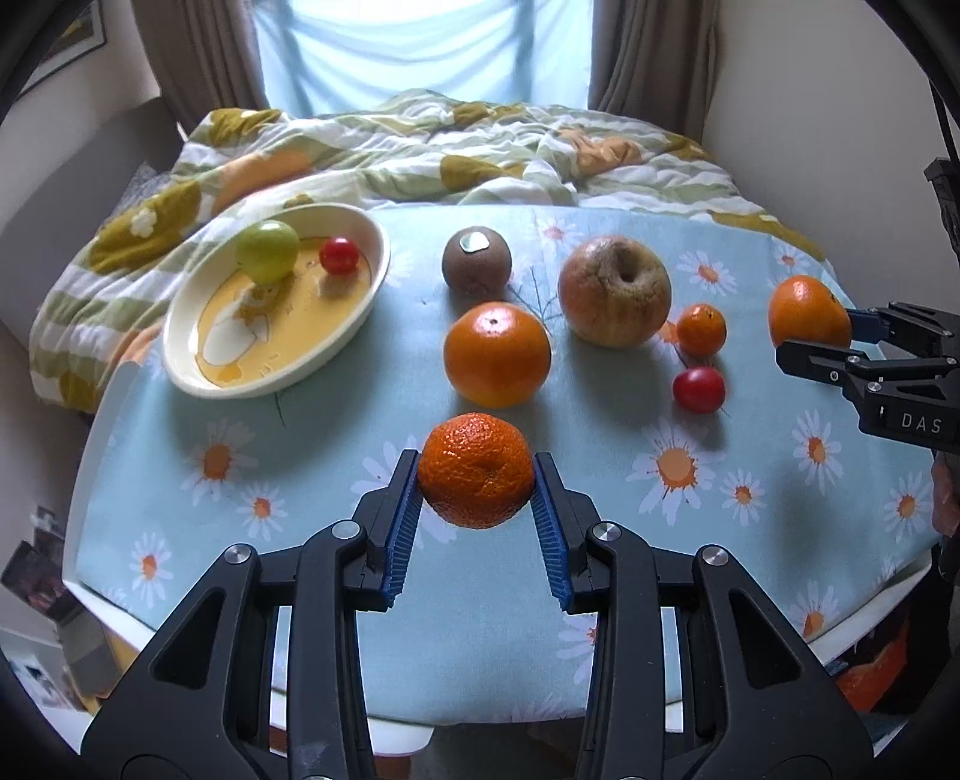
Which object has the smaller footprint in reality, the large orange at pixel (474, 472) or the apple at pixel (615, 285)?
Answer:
the large orange
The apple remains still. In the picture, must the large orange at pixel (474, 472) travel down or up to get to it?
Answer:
up
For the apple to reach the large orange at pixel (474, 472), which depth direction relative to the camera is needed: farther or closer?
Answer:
closer
